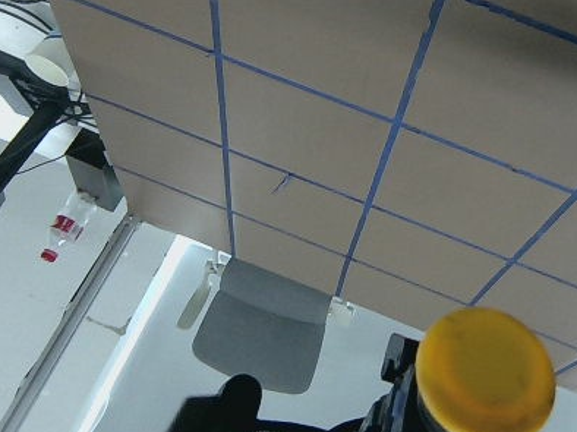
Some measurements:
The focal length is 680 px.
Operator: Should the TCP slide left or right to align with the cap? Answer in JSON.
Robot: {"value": "right"}
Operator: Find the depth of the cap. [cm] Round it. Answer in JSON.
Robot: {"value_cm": 25}
